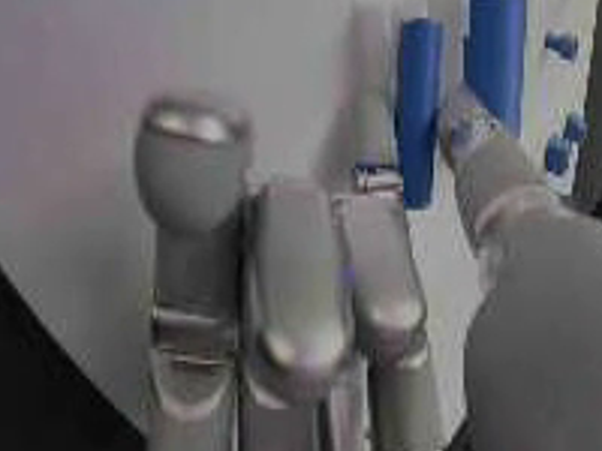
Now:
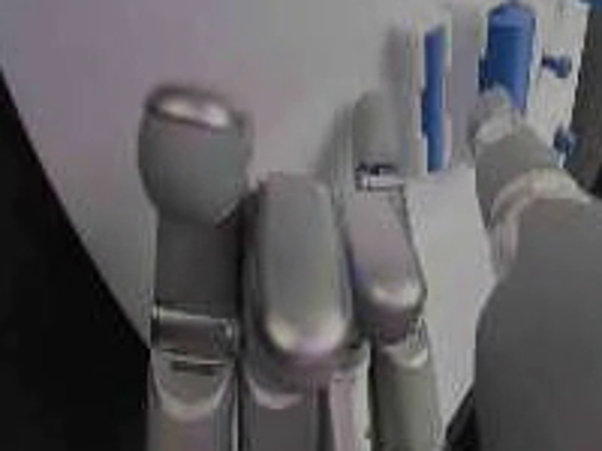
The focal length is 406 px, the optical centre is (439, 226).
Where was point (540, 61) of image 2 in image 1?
[542, 41]
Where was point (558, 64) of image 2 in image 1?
[561, 44]
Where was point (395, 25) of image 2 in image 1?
[360, 1]
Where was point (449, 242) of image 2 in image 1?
[446, 241]
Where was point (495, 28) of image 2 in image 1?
[479, 1]
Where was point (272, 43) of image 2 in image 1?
[204, 29]
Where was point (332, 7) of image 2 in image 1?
out of view
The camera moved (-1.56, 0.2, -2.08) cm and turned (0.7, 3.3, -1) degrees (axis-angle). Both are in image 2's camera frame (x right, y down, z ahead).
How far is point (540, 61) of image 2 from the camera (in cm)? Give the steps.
In image 1: (542, 41)
Lens distortion: too large to triangulate
Estimated depth ≈ 26.0 cm
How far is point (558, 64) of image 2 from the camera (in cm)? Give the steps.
In image 1: (561, 44)
Lens distortion: too large to triangulate
Estimated depth ≈ 25.5 cm
